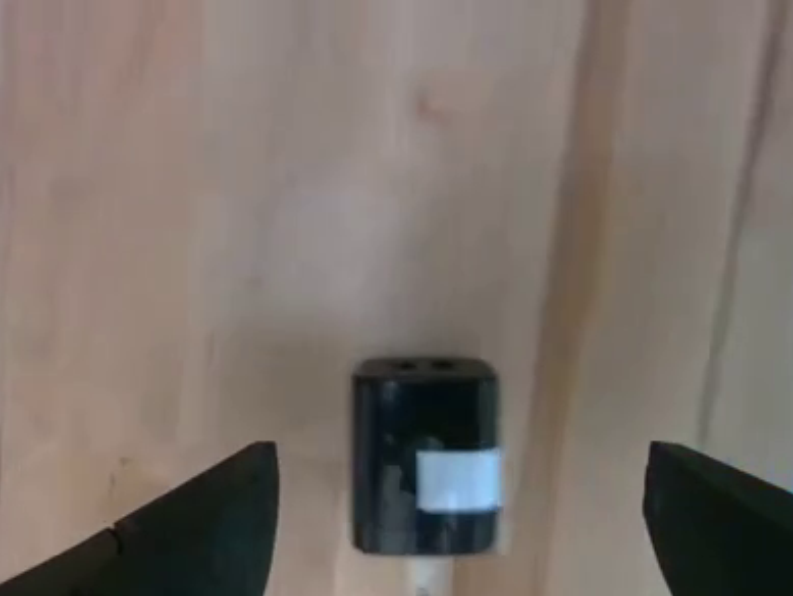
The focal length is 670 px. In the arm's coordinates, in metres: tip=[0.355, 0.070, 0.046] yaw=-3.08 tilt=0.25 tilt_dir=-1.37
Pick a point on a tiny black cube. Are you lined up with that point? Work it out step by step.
Tiny black cube: pixel (423, 460)
Spot straight below the gripper: (469, 441)
Offset right in the picture ≈ -0.009 m
Offset up in the picture ≈ -0.004 m
Picture right, in the arm's axes = (cos(yaw), sin(yaw)) = (cos(-3.08), sin(-3.08)) = (-0.998, -0.062)
Picture up, in the arm's axes = (-sin(yaw), cos(yaw)) = (0.062, -0.998)
Move = offset right × picture right + offset up × picture up = -0.009 × (-0.998, -0.062) + (-0.004) × (0.062, -0.998) = (0.009, 0.005) m
Goal = tip + move = (0.355, 0.070) + (0.009, 0.005) = (0.364, 0.075) m
Length of the move = √(0.009² + 0.005²) = 0.010 m
Lined up (within 0.02 m)? 0.010 < 0.02, so yes
